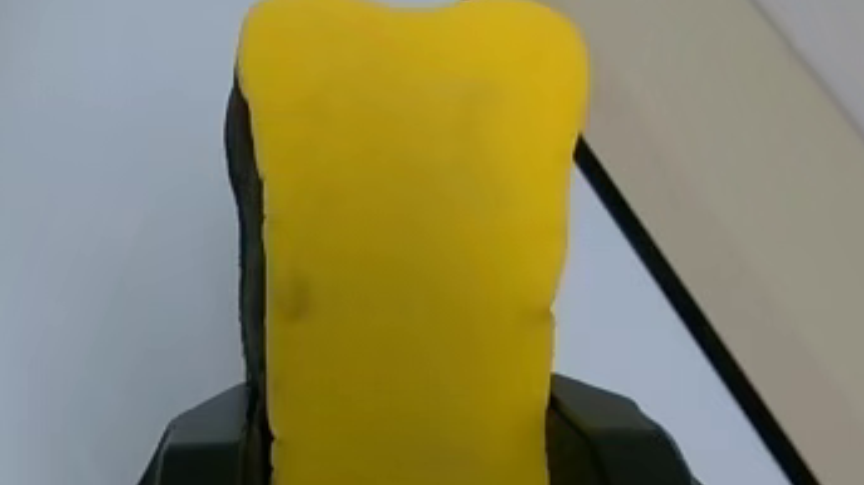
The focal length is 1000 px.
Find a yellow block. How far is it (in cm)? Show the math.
Pixel: (413, 129)
Edges: (268, 344), (551, 353)
Size in pixels = √((551 − 268)² + (353 − 344)²) = 283 px
True size ≈ 2.5 cm
Depth = focal length × true size ÷ size in pixels = 1000 × 2.5 ÷ 283 = 8.8 cm
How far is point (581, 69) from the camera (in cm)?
9.5
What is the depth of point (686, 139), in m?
0.238
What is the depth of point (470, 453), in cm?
8.5
